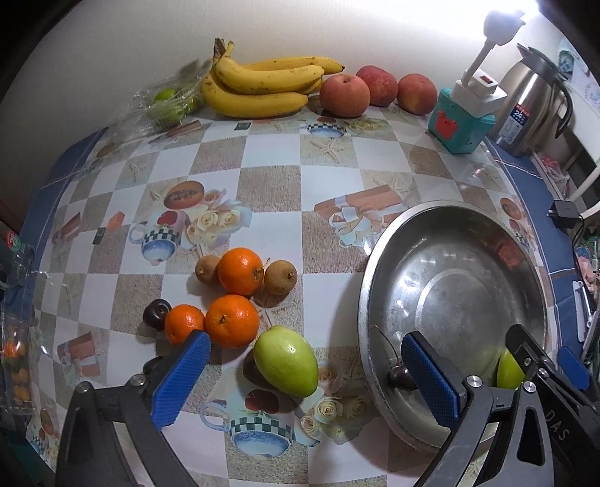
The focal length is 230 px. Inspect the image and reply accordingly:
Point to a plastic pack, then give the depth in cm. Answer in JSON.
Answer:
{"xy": [168, 105], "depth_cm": 24.3}

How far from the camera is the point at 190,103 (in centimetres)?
26.5

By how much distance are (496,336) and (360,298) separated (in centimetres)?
17.0

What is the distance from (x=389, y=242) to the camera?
0.171 metres

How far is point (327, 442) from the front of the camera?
0.458ft

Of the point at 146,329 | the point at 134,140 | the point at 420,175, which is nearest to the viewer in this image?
the point at 146,329

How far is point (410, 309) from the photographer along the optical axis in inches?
7.14

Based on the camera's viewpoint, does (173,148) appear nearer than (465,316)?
No

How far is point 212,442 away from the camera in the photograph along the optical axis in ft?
0.443

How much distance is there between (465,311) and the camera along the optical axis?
18.0cm

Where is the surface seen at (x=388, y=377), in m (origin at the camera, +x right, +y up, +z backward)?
(0.065, -0.086, -0.152)

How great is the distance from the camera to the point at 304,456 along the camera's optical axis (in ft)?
0.441

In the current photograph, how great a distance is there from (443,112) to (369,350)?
0.334m

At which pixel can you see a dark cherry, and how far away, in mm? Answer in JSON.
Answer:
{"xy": [399, 374], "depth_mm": 147}

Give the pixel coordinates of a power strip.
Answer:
(478, 97)

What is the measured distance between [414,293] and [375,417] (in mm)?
111

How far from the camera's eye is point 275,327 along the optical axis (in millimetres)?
151

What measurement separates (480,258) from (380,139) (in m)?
0.194

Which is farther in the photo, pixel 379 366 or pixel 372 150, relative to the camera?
pixel 372 150

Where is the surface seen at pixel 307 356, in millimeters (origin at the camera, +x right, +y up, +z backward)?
(2, -60, -141)

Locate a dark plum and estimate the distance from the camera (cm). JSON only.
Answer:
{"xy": [157, 314], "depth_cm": 15.4}
